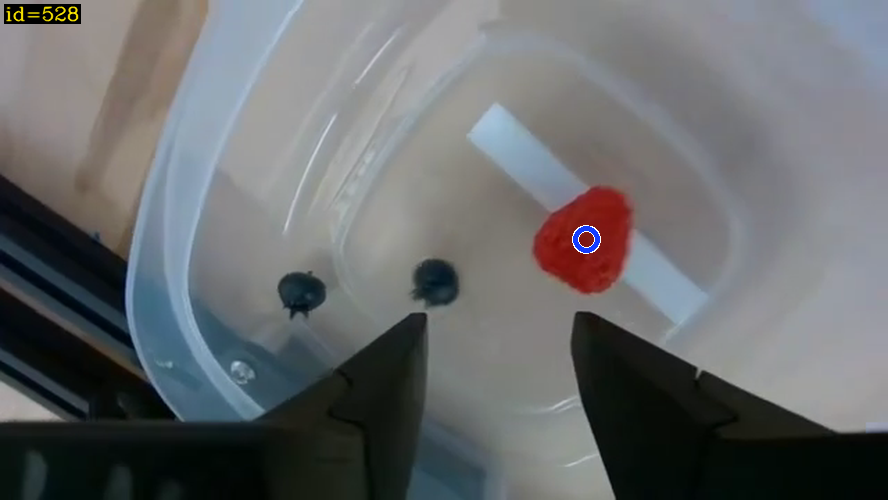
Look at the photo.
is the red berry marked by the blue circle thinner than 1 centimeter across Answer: No
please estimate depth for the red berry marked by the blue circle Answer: Roughly 11.3 centimeters
